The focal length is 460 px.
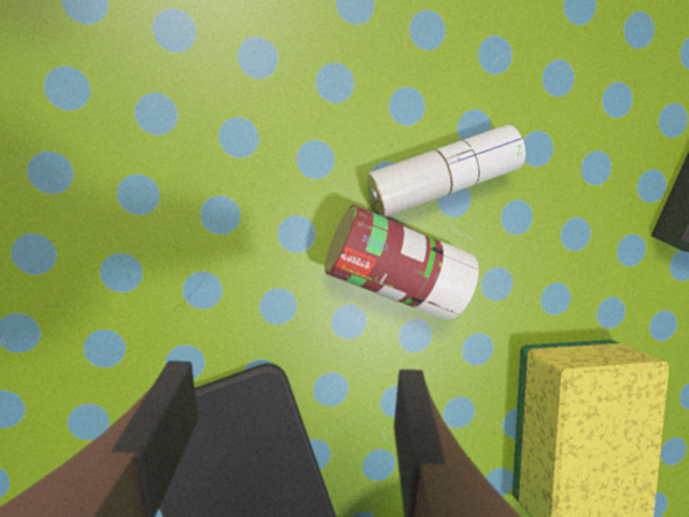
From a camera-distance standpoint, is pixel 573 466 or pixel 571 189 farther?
pixel 571 189

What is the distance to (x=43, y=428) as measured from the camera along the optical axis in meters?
0.208

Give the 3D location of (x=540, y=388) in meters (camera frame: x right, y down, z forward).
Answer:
(0.097, 0.064, 0.228)

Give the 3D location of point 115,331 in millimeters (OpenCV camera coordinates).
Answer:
(-103, 33, 208)

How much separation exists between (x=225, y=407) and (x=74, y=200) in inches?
4.41

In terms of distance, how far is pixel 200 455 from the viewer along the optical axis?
0.215 metres

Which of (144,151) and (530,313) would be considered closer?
(144,151)

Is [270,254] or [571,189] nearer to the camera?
[270,254]

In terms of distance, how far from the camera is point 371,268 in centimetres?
19.3

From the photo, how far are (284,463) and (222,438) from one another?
3.3 centimetres

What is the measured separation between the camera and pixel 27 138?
19.1cm

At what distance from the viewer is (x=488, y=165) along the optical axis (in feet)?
0.681

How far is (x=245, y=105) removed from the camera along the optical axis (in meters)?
0.205

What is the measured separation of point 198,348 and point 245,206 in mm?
70

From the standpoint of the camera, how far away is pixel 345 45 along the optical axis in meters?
0.209

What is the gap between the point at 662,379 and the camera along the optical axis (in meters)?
0.221

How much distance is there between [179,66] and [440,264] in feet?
0.459
